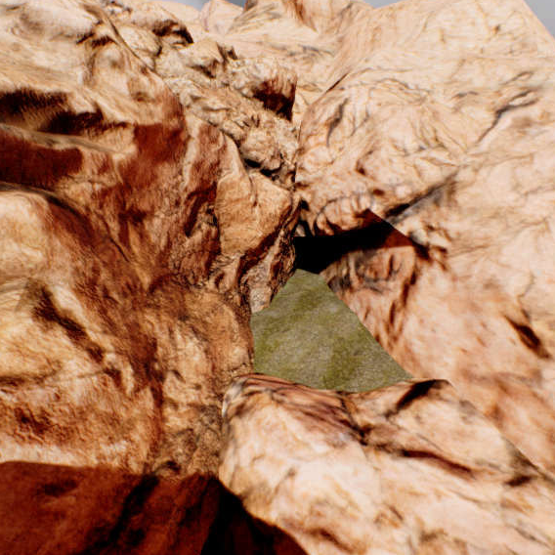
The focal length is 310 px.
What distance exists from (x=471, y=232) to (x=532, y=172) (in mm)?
2495

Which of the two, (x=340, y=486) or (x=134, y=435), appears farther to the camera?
(x=340, y=486)

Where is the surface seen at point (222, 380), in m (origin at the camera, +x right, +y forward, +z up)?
(-1.72, 9.67, -3.22)

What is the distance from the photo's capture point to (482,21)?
51.0 ft

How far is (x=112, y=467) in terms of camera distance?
16.4 feet

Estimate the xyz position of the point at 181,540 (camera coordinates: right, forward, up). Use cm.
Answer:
(-173, 551, -473)

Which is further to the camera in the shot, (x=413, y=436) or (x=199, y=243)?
(x=199, y=243)

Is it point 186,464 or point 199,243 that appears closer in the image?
point 186,464

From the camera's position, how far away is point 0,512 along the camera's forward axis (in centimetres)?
355

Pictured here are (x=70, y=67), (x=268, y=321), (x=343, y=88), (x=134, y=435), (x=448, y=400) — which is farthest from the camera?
(x=343, y=88)

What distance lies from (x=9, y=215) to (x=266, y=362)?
934cm

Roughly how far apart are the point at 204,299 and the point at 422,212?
26.5 feet

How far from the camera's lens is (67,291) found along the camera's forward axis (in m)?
5.07

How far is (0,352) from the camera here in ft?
13.1

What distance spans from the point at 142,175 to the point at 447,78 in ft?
44.7

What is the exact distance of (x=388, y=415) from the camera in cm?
899

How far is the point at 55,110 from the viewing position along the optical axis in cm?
583

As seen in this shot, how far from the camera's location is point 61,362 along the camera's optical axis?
4.62 meters

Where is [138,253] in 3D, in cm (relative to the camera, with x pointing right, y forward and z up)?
(-339, 766, 57)

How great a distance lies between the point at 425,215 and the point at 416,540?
9.00 meters

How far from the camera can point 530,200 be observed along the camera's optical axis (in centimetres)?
906

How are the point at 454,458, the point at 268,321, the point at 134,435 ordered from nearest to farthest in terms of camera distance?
the point at 134,435, the point at 454,458, the point at 268,321

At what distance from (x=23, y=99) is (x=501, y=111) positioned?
13.5 m
